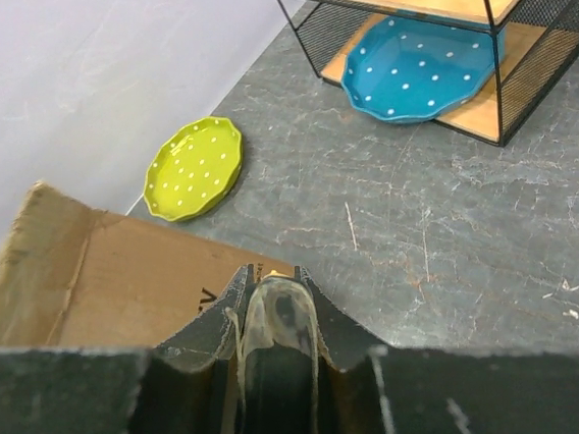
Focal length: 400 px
What's the distance from my viewpoint to the point at (538, 294)? Roughly is fine.
That's 362 millimetres.
Compute the depth of the point at (320, 226) in camera coordinates. Roughly is fine.
That's 502 millimetres.
the depth at the point at (307, 89)? Roughly is fine.
Somewhere near 629 millimetres.
What's the as-the-crow-flies distance from the point at (520, 264) to the point at (320, 226)? Roughly is fine.
Roughly 220 millimetres.
checking depth order, the point at (293, 241) or the point at (473, 324) nearer the camera?
The point at (473, 324) is in front.
Judging from the image, how far is the point at (465, 9) from the point at (538, 294)? Roughly is fine.
256 millimetres
Which one is closer to the lens, the point at (520, 264) or the point at (465, 9), in this image?
the point at (465, 9)
